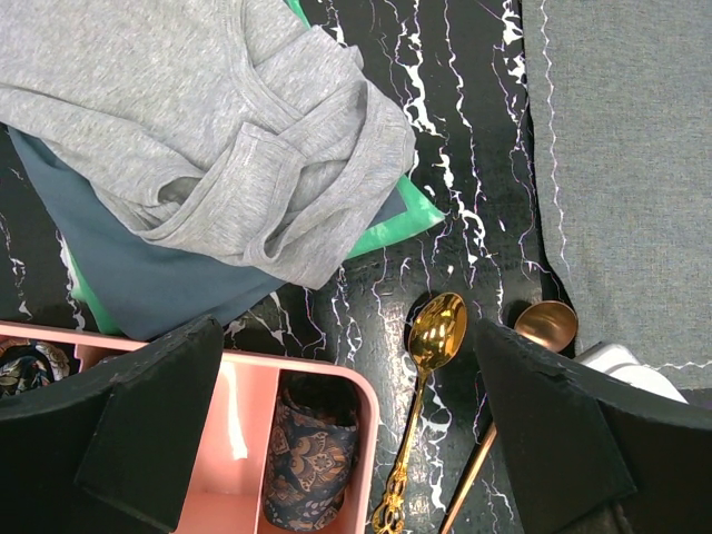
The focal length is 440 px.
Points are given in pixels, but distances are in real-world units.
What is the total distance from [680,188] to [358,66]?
0.31 meters

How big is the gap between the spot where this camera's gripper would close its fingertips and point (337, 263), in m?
0.15

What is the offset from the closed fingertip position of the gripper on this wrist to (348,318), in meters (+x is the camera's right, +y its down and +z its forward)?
(-0.005, 0.019, 0.201)

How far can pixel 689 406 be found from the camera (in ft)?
0.26

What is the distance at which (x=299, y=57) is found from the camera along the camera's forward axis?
0.30 meters

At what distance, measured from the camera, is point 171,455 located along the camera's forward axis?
0.345ft

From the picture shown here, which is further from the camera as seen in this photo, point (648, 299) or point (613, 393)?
point (648, 299)

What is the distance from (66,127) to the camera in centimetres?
27.4

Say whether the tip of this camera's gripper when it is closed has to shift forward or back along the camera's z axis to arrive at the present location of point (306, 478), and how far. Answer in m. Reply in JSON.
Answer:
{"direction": "forward", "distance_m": 0.098}

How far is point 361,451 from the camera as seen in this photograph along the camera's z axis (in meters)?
0.27

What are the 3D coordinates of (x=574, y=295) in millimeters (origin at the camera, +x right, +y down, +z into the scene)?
(188, 21, 374)

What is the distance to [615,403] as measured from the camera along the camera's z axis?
0.08 meters

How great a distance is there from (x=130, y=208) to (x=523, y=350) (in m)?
0.27

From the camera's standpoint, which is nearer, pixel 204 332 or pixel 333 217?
pixel 204 332

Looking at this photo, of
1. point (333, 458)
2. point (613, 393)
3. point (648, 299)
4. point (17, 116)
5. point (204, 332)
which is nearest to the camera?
point (613, 393)

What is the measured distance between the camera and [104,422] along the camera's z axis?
7.6cm

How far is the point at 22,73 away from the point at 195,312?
188mm

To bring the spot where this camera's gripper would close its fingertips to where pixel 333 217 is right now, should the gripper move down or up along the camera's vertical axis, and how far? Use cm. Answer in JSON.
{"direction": "up", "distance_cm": 5.6}

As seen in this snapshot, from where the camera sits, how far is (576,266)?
0.38 meters

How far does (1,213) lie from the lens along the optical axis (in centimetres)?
32.3

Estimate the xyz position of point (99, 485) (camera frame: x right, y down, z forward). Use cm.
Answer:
(-4.5, 3.7, 7.5)

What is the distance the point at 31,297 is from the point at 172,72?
0.646ft

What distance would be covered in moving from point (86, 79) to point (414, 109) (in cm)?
24.3

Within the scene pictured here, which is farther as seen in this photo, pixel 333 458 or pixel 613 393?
pixel 333 458

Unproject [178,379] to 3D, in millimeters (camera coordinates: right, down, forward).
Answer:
(-45, 27, 108)

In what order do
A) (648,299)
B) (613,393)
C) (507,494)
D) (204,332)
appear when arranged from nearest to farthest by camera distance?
(613,393) → (204,332) → (507,494) → (648,299)

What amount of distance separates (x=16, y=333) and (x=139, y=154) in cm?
12.9
